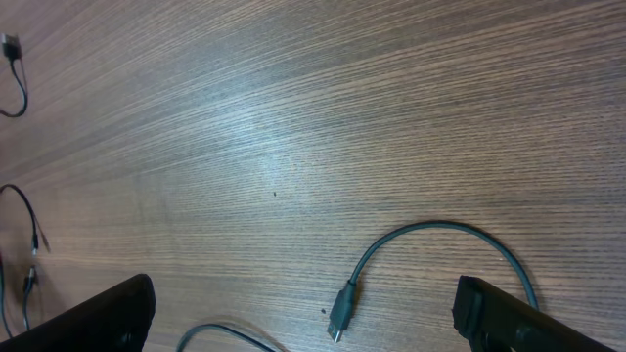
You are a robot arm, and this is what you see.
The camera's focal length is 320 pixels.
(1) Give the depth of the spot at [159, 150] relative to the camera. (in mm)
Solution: 303 millimetres or so.
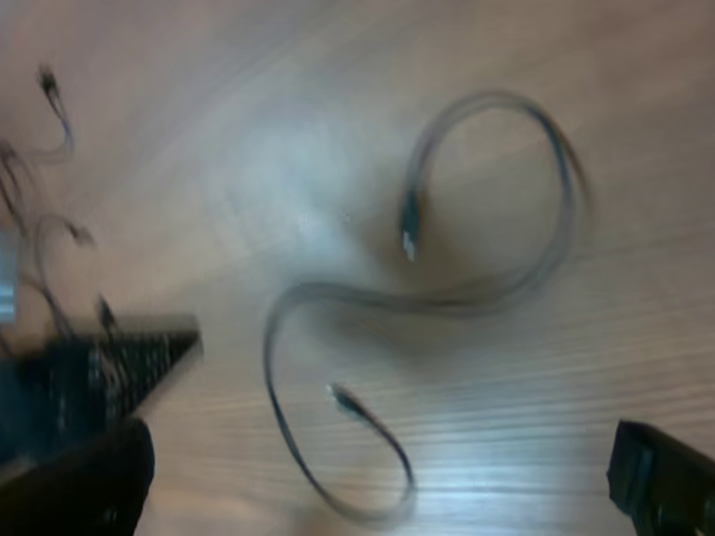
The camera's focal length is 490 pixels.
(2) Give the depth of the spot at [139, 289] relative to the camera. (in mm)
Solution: 579 millimetres or so.
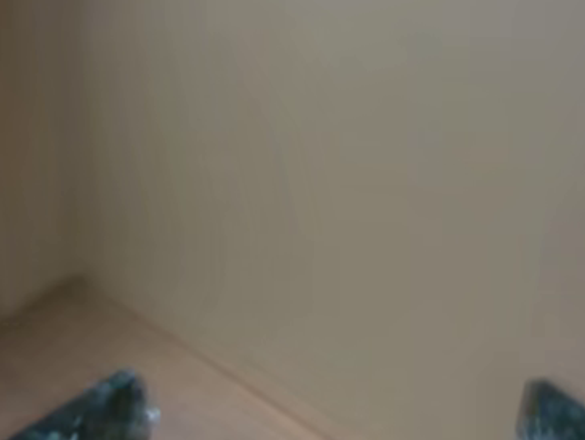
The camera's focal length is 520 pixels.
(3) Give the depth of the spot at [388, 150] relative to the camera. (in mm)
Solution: 336 millimetres or so.
